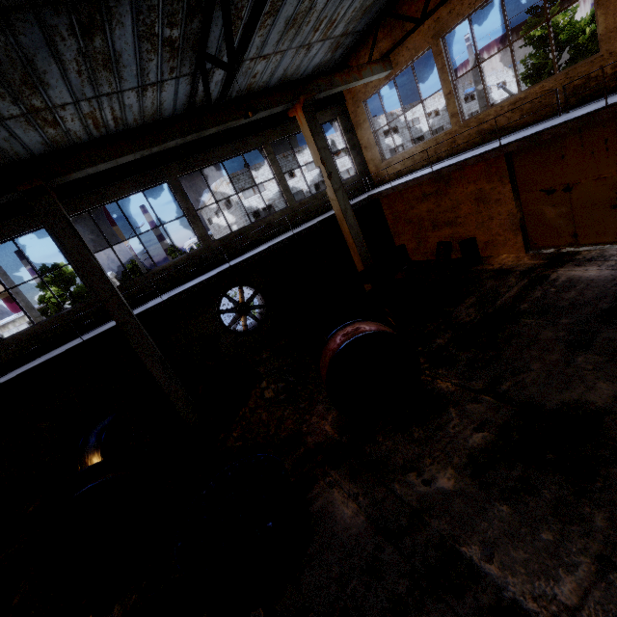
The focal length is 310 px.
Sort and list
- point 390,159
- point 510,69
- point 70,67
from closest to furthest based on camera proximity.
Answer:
1. point 70,67
2. point 390,159
3. point 510,69

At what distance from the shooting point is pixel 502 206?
10.9 meters

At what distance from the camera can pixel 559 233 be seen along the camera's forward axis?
10.2 metres

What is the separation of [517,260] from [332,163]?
24.2 ft

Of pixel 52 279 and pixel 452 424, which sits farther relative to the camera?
pixel 52 279

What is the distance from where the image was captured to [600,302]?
7.20 meters

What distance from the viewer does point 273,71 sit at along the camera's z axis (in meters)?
11.5

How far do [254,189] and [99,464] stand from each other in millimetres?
50626

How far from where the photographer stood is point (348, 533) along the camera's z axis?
16.1 feet

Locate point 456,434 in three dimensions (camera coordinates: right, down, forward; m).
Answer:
(2.72, 2.32, 5.68)

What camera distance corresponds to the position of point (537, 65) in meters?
19.8

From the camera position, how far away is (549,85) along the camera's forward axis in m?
8.34

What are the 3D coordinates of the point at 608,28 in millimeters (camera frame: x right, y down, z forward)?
(6856, -6394, 7043)

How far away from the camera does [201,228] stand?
1191 cm

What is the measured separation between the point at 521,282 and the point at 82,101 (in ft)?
44.0

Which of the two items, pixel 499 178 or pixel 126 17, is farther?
pixel 499 178

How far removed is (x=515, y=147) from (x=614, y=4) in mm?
3293

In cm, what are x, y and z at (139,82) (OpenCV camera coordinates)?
(-466, -623, 850)

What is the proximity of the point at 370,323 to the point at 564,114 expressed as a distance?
24.5 feet

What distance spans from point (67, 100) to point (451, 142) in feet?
38.9

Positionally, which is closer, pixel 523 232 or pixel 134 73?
pixel 134 73

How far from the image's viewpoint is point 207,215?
47594mm

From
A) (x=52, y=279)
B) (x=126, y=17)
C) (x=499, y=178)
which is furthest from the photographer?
(x=52, y=279)
